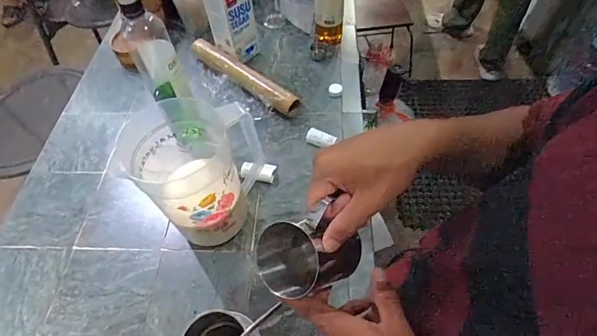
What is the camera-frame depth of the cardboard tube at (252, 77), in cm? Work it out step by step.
Edges: (191, 45), (297, 111)
True span parallel to the image plane: about 27.2 cm
Span in pixels = sqrt((297 - 191)^2 + (111 - 45)^2) = 125 px
Focal length: about 370 px
Depth = focal length * true span / span in pixels = 370 * 27.2 / 125 = 80.5 cm
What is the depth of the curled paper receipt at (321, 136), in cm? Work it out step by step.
Edges: (307, 131), (335, 142)
True span parallel to the image plane: about 5.7 cm
Span in pixels = sqrt((335 - 307)^2 + (142 - 131)^2) = 30 px
Depth = focal length * true span / span in pixels = 370 * 5.7 / 30 = 70.3 cm
